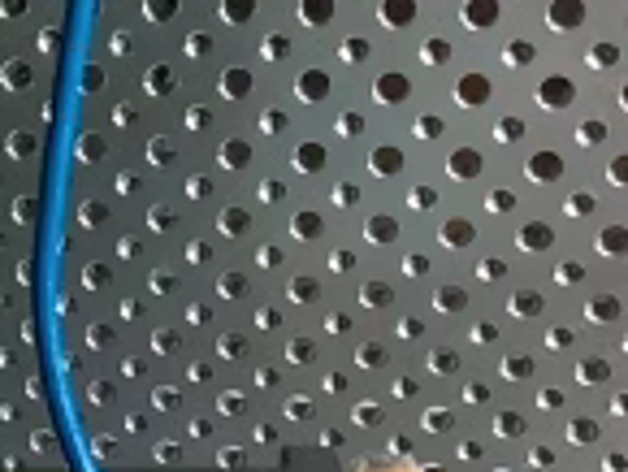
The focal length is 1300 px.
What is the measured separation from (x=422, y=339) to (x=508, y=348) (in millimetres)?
24

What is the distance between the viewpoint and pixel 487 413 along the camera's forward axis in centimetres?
38.6

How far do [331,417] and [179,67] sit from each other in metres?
0.116

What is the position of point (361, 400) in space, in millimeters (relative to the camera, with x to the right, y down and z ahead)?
(14, 48, 387)

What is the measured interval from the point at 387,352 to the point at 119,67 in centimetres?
11.3

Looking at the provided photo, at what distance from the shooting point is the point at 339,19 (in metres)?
0.336

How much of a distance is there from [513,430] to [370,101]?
0.111m

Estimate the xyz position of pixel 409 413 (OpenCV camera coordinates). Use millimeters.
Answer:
(28, 52, 388)

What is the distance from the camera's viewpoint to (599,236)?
0.359 m

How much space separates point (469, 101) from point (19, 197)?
0.125 m

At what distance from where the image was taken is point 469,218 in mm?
360

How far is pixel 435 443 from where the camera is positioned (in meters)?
0.392

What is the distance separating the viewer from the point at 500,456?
392 mm

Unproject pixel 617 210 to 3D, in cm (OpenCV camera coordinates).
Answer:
(7.8, -0.6, 35.6)

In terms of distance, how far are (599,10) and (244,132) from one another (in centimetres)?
9.2

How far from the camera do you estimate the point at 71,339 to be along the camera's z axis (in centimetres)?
38.4

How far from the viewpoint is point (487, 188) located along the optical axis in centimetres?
35.6

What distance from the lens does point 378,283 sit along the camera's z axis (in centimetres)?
37.5
